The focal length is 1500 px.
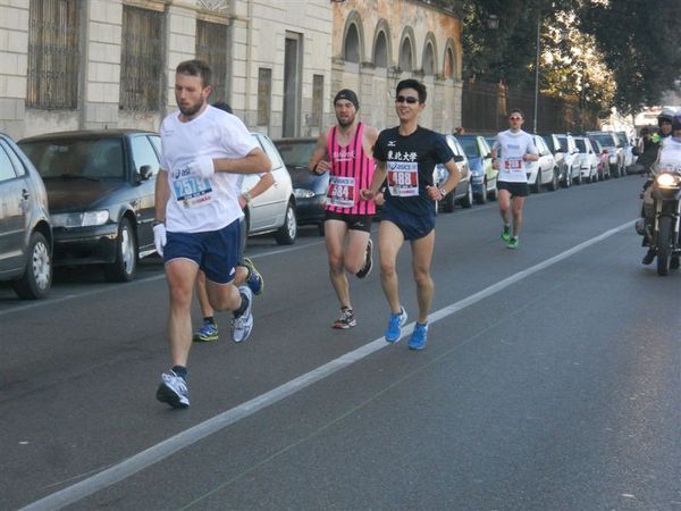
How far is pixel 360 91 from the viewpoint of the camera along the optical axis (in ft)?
147

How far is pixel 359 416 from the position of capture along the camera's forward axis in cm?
773

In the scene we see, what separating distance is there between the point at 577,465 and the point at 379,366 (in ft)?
9.48

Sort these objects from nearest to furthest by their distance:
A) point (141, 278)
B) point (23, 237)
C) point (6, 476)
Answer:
point (6, 476) < point (23, 237) < point (141, 278)

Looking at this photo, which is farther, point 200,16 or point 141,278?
point 200,16

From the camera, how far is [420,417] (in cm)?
773

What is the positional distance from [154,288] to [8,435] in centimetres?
709

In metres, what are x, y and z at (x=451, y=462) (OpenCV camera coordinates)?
(0.49, 0.92, 6.65)

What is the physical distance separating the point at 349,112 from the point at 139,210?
4760 millimetres

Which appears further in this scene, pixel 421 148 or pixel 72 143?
pixel 72 143

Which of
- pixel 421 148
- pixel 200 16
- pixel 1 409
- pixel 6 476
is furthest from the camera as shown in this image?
pixel 200 16

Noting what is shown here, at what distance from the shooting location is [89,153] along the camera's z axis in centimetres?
1581

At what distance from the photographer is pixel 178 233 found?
7.97 meters

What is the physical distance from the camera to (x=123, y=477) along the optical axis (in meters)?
6.25

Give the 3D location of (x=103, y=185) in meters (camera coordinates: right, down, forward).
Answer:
(-2.39, -0.71, 15.11)

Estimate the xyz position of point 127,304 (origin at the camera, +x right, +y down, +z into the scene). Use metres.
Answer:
(-1.83, 0.42, 12.85)

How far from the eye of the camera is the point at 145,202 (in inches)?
606

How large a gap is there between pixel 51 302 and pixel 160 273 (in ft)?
9.69

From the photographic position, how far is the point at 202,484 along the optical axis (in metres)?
6.15

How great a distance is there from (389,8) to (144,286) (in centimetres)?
3355

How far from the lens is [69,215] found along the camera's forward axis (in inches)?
571

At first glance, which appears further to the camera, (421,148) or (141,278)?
(141,278)

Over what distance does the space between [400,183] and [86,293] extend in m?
4.55
